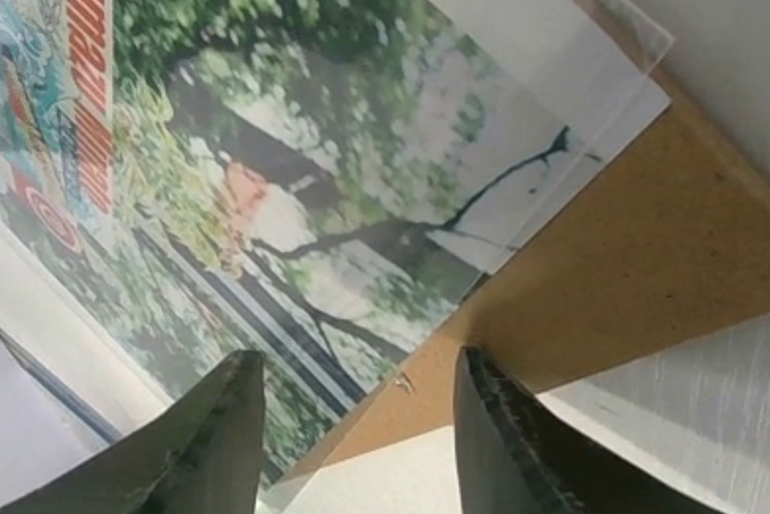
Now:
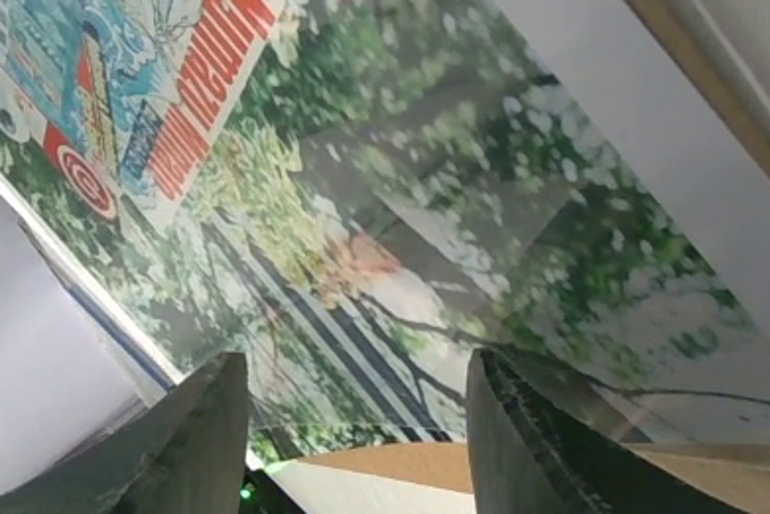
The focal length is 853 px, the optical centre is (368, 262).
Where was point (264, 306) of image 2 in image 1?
[199, 305]
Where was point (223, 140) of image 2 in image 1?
[117, 119]
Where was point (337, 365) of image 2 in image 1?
[265, 348]
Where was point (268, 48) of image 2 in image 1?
out of view
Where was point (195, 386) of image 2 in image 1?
on the gripper
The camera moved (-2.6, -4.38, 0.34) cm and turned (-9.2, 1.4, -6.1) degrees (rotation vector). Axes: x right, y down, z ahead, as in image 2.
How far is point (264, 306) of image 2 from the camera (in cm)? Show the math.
Same point in image 1: (199, 305)
Lens distortion: small
With the camera's turn undone = (199, 305) rotated by (9.2, -1.4, 6.1) degrees = (180, 148)
Parallax in y = 148 - 306 = -158 px
Pixels from centre = 148 - 262 = -114 px
Depth = (focal length * move down - pixels from centre * move ahead) / parallax = (853 * (-4.38) - (-114) * 0.34) / (-158) = (-3736.14 - (-38.76)) / (-158) = -3697.38 / (-158) = 23.4 cm
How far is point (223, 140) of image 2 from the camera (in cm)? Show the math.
Same point in image 1: (117, 119)
Lens distortion: small
With the camera's turn undone = (117, 119) rotated by (9.2, -1.4, 6.1) degrees = (108, -57)
Parallax in y = -57 - 140 = -197 px
Pixels from centre = -57 - 262 = -319 px
Depth = (focal length * move down - pixels from centre * move ahead) / parallax = (853 * (-4.38) - (-319) * 0.34) / (-197) = (-3736.14 - (-108.46)) / (-197) = -3627.68 / (-197) = 18.4 cm
